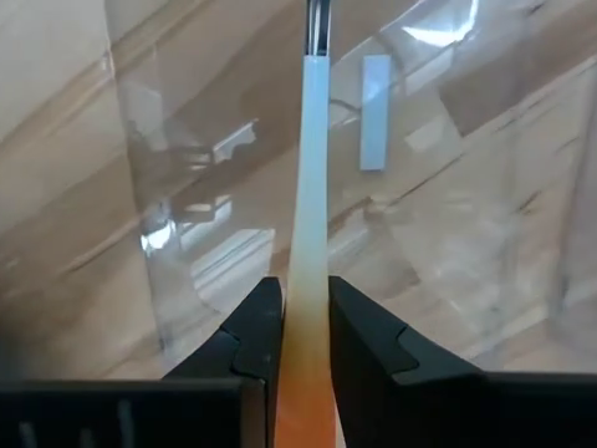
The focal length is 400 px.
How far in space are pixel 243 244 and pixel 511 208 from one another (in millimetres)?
105

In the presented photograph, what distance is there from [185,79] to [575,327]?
0.19 m

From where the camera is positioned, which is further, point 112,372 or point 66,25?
point 112,372

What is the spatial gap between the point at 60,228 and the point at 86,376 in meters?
0.07

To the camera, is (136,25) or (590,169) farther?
(590,169)

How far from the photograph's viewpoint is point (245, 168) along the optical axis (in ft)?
0.50

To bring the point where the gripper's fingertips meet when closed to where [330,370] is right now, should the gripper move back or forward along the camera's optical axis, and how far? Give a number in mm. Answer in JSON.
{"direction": "back", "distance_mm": 20}

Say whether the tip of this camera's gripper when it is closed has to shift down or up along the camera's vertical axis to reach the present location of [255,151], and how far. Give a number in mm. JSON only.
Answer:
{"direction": "up", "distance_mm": 47}

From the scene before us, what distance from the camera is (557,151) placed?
15.8 centimetres

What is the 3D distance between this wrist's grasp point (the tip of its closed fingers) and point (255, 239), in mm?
54

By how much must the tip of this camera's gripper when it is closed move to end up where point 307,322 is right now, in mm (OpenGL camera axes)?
(1, -2, 22)

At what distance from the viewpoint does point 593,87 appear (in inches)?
6.05

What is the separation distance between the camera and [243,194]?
154mm

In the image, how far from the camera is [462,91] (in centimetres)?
15.0

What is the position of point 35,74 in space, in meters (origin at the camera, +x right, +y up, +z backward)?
(-0.096, 0.055, -0.138)

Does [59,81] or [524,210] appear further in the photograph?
[524,210]

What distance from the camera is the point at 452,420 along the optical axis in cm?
4.6

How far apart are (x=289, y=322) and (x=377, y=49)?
10.4 centimetres

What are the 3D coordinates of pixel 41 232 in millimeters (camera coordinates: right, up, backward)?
(-104, -3, -153)

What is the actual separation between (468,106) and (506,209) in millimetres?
43

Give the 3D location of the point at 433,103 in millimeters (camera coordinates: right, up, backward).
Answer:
(48, 43, -150)

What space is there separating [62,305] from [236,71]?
120 mm

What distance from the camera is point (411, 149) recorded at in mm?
153

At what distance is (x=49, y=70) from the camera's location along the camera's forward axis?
0.14m

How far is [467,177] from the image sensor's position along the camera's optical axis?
6.23 inches
